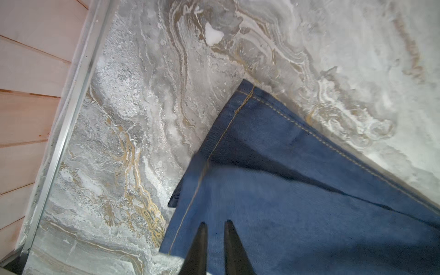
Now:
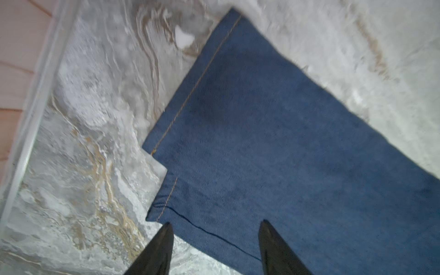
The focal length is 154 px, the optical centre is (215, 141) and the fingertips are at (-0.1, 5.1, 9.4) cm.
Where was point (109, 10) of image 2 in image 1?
[144, 5]
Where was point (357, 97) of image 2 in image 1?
[387, 101]
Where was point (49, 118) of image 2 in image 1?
[87, 107]
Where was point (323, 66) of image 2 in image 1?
[352, 67]
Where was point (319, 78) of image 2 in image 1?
[347, 80]
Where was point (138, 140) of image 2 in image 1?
[165, 131]
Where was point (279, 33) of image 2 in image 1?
[310, 31]
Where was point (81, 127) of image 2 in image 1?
[114, 117]
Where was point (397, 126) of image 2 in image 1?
[427, 133]
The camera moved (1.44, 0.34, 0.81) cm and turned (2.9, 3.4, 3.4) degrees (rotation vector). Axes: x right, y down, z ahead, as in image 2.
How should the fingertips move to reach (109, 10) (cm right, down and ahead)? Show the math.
Same point in image 1: (144, 5)
Lens distortion: small
Corrected for the turn = (144, 5) rotated by (-2.9, -3.4, -3.4) degrees = (128, 19)
Disparity in x = 128 − 109 = 19 px
Pixels from centre = 128 − 215 = -87 px
Depth = (focal length × move right − pixels from centre × move ahead) ÷ disparity = (154 × 1.44 − (-87) × 0.81) ÷ 19 = (221.76 − (-70.47)) ÷ 19 = 292.23 ÷ 19 = 15.4 cm
Right of the camera ≈ -10.6 cm
Down from the camera ≈ -12.3 cm
Offset = (right, down, depth) − fingertips = (-10.6, -12.3, 15.4) − (-0.1, 5.1, 9.4) = (-10.5, -17.4, 6.0) cm
Would the fingertips close on that exact spot? no
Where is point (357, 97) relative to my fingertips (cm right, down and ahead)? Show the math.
Same point in image 1: (387, 101)
Lens distortion: small
Corrected for the turn = (387, 101) rotated by (-2.9, -3.4, -3.4) degrees = (364, 102)
Disparity in x = 364 − 357 = 7 px, too small to triangulate
Estimated depth ≈ 17.4 cm
Right of the camera ≈ 16.1 cm
Down from the camera ≈ -4.7 cm
Offset = (right, down, depth) − fingertips = (16.1, -4.7, 17.4) − (-0.1, 5.1, 9.4) = (16.2, -9.8, 8.0) cm
Would the fingertips close on that exact spot? no
